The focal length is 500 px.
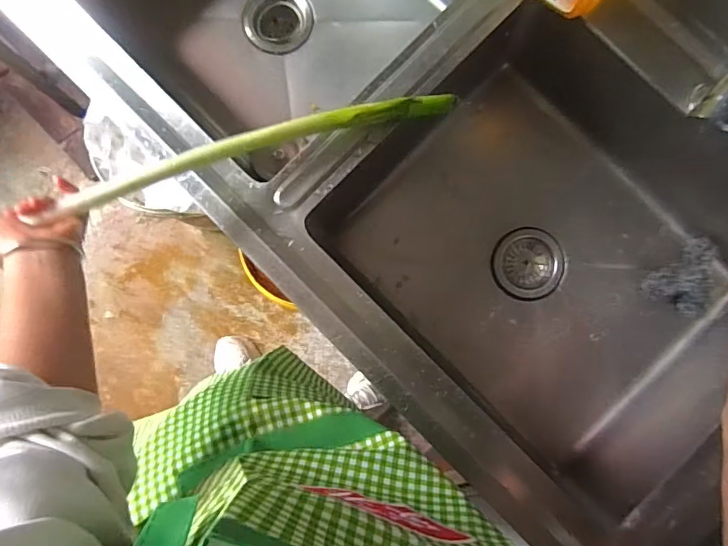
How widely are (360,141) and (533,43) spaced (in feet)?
1.097

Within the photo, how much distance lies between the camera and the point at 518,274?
0.786m

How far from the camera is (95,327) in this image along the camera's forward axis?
1.376 m

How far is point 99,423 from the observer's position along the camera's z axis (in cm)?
33.3

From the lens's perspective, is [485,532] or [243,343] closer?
[485,532]

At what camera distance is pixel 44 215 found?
49.9cm

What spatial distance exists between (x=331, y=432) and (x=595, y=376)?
48.1 centimetres

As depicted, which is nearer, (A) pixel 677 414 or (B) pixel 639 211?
(A) pixel 677 414

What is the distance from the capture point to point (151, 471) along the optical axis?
0.460m

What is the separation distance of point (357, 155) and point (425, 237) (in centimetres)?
23.0

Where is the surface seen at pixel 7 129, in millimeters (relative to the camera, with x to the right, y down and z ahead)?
(-953, -383, 1376)

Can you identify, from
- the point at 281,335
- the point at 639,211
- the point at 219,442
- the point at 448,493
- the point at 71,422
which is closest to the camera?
the point at 71,422

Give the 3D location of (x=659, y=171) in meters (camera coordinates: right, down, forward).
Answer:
(0.417, -0.144, 0.704)

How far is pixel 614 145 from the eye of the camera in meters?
0.732

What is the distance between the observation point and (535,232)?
0.786 m

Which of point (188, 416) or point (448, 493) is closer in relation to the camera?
point (448, 493)

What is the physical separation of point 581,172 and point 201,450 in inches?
25.57

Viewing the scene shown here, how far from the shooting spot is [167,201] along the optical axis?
3.328 feet

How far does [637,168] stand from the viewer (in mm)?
723

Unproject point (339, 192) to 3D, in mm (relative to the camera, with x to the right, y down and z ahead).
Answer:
(-37, -122, 762)

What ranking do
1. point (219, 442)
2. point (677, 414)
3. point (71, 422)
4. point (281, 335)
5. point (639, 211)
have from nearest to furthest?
point (71, 422), point (219, 442), point (677, 414), point (639, 211), point (281, 335)

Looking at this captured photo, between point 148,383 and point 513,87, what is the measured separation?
1143mm

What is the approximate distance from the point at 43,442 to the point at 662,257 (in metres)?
0.783
